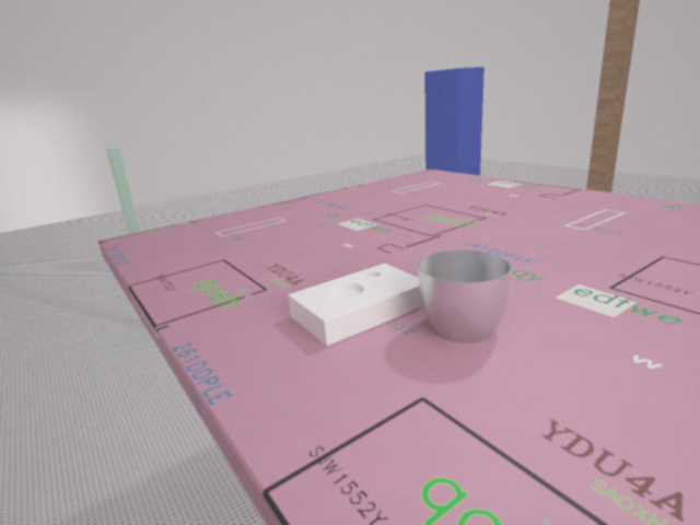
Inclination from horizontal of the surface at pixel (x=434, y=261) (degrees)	89
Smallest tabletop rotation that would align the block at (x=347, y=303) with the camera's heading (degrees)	58
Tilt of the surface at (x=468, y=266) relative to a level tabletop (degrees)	87
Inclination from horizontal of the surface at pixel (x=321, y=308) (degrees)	1
